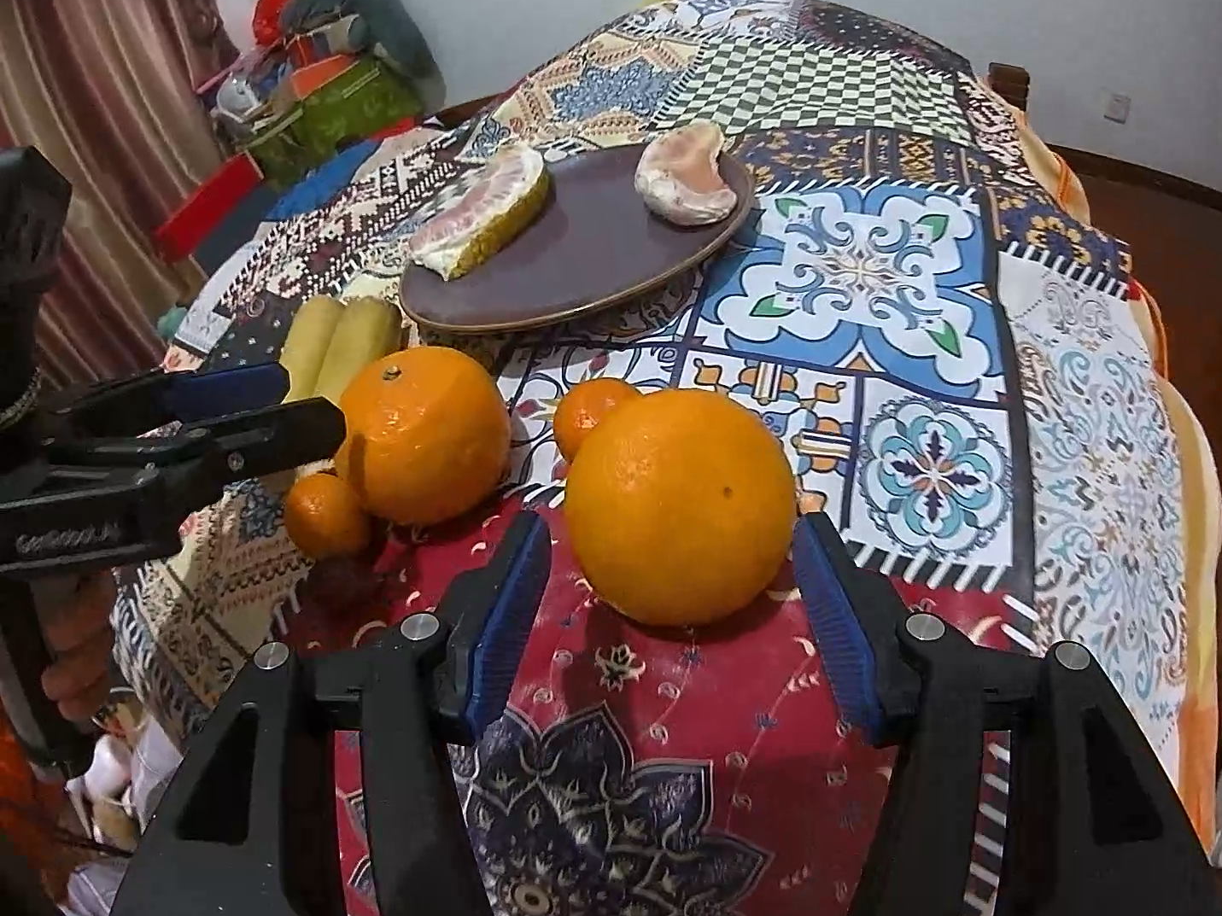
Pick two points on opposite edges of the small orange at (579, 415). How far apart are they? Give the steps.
Real size ≈ 2.8 cm
Endpoints: (555, 439), (618, 379)
Apparent size = √((618 − 555)² + (439 − 379)²) = 87 px
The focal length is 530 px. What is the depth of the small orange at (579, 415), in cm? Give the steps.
Depth = focal length × real size / apparent size = 530 × 2.8 / 87 = 17.1 cm
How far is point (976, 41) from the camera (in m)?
0.993
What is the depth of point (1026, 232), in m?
0.225
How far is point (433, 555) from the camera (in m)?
0.168
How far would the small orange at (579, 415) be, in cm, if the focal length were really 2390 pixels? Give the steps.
Depth = focal length × real size / apparent size = 2390 × 2.8 / 87 = 76.9 cm
